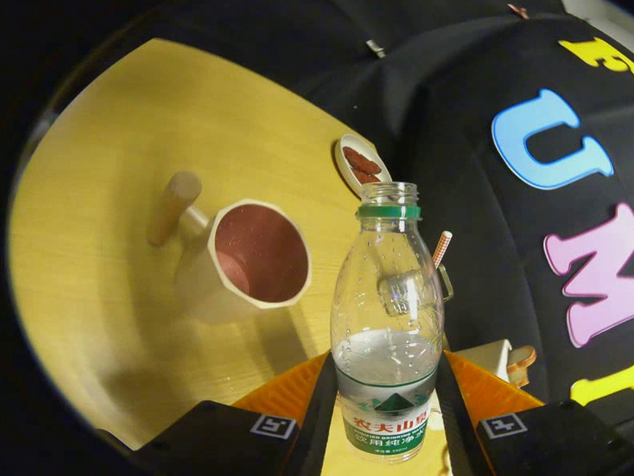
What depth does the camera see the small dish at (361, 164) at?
around 60.5 centimeters
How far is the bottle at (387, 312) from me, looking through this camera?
around 10.3 centimeters
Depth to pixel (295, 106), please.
around 55.7 centimeters
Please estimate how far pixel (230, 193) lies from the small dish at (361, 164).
around 38.6 centimeters
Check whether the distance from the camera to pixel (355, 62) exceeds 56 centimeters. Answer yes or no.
yes
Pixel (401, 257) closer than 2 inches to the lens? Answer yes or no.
no
